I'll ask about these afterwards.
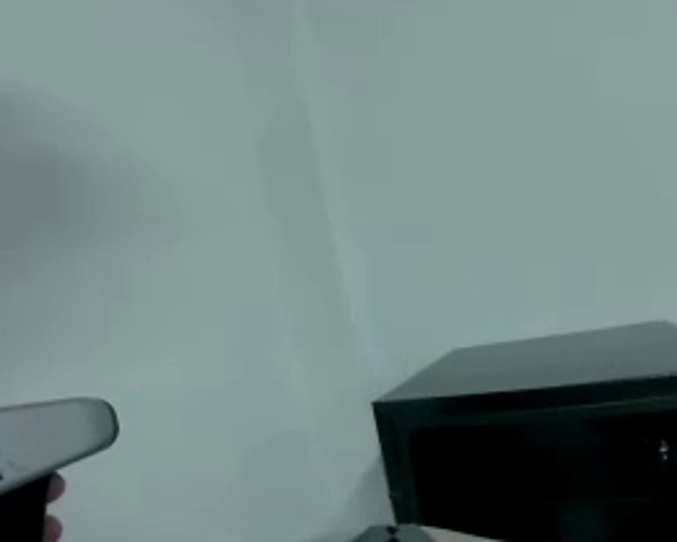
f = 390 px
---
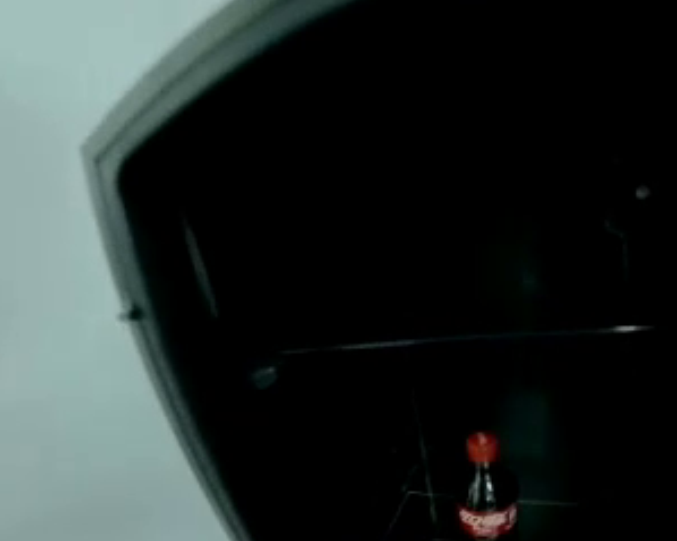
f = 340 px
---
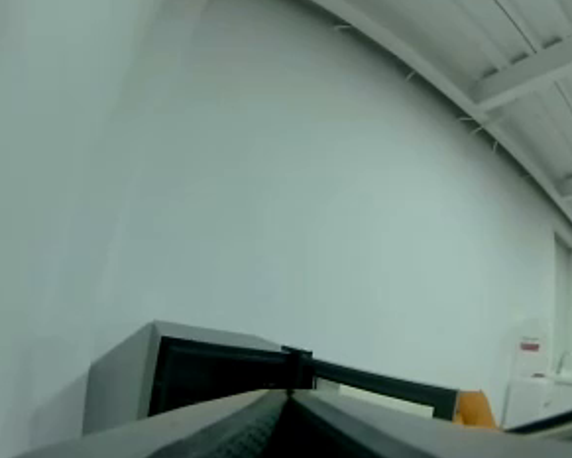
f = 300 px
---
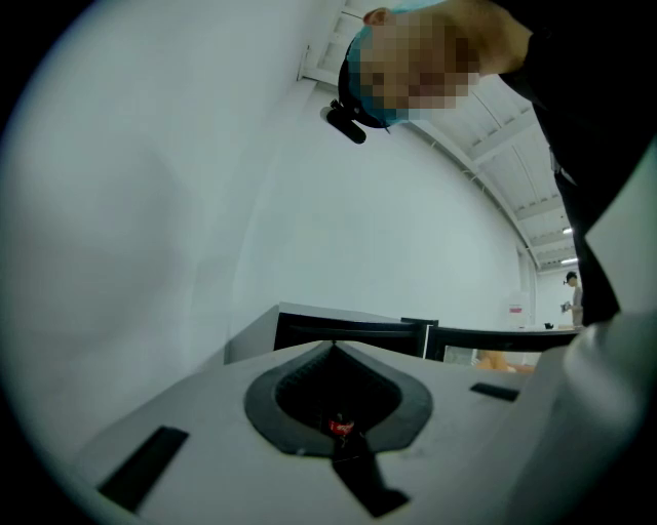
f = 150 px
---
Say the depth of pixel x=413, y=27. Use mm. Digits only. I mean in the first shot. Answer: 735
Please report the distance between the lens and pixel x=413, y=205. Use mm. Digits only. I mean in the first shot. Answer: 715
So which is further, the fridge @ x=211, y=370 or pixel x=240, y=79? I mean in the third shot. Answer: pixel x=240, y=79
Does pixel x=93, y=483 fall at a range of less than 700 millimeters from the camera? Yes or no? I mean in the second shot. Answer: Yes
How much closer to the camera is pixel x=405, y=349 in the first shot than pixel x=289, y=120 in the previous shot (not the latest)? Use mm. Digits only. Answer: 589
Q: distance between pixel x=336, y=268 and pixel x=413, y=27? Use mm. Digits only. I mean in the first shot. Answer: 508
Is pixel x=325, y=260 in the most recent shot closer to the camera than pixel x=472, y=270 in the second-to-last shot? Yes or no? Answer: Yes
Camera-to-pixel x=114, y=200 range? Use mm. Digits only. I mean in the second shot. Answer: 198
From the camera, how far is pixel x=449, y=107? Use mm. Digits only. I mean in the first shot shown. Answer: 689
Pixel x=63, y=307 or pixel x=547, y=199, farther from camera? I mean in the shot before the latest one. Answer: pixel x=547, y=199
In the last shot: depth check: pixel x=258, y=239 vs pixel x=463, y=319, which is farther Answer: pixel x=463, y=319
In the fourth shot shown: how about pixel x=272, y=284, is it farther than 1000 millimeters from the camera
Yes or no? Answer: No
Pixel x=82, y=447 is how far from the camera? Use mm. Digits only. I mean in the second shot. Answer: 366
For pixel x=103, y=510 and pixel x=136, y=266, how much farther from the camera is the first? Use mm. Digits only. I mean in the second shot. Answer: 147
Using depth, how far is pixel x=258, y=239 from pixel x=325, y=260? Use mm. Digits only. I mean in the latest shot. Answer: 290
